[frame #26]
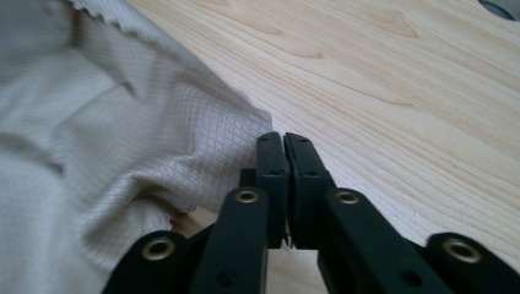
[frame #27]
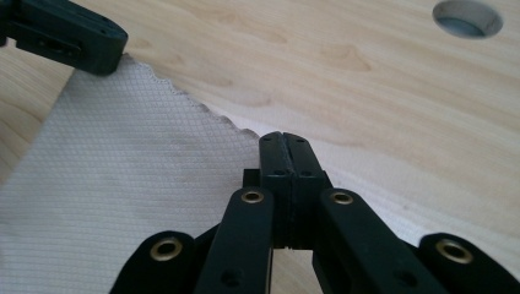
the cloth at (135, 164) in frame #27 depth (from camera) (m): 0.149
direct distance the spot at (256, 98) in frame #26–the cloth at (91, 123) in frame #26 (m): 0.088
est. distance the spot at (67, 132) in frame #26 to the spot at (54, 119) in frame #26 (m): 0.018
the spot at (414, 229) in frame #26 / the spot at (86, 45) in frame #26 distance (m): 0.213
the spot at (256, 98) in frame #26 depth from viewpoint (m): 0.160
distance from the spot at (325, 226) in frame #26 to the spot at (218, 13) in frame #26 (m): 0.172
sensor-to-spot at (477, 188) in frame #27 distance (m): 0.145
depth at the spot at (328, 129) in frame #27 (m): 0.169
